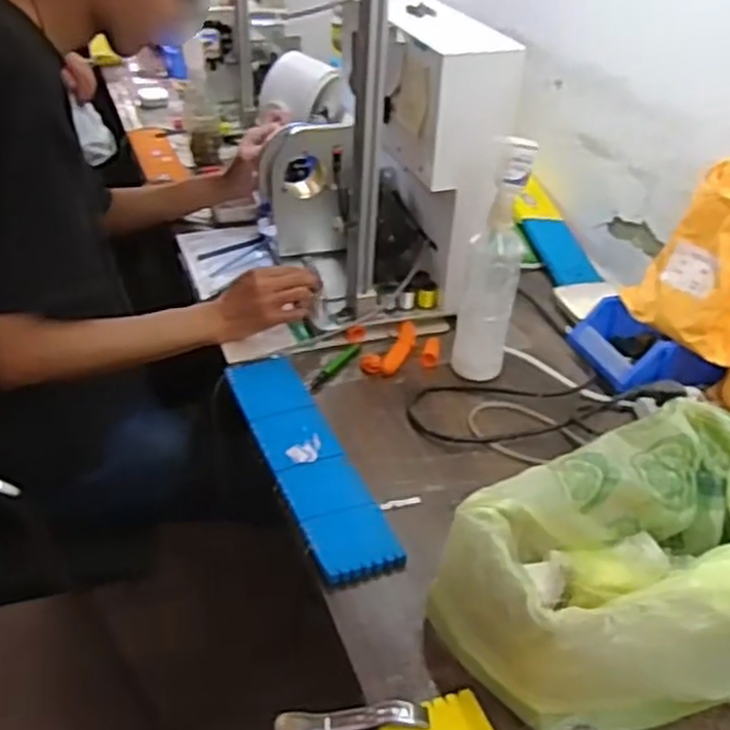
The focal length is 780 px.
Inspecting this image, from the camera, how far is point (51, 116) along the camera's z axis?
86.7 centimetres

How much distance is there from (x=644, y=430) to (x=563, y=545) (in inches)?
5.52

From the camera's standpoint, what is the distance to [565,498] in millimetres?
643

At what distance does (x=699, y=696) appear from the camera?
579mm

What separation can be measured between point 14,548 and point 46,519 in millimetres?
50

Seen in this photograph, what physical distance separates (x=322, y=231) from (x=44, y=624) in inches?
32.66

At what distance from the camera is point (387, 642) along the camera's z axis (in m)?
0.65

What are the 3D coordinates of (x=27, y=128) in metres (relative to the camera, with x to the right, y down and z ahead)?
(-0.365, -0.253, 0.860)

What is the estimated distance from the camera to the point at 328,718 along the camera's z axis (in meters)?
0.57

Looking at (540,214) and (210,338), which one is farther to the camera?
(540,214)

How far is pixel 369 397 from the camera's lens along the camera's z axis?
0.95m

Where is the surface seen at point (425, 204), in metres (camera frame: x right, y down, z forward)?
(0.084, -0.219, 1.107)

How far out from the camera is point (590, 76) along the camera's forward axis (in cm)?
120.4

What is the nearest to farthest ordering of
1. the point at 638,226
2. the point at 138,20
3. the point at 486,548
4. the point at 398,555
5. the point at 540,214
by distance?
the point at 486,548
the point at 398,555
the point at 138,20
the point at 638,226
the point at 540,214

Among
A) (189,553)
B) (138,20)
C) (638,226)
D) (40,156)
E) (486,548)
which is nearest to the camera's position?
(486,548)

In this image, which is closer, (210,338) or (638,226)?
(210,338)

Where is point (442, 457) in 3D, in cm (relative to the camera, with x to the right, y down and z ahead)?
(8.5, 10.3, 85.4)

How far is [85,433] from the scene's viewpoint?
0.97m

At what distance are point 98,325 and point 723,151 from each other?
0.78 m

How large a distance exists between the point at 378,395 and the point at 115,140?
1.14 meters

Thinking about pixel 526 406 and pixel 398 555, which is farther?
pixel 526 406

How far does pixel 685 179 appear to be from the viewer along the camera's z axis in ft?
3.38

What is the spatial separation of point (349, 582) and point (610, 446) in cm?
27.1
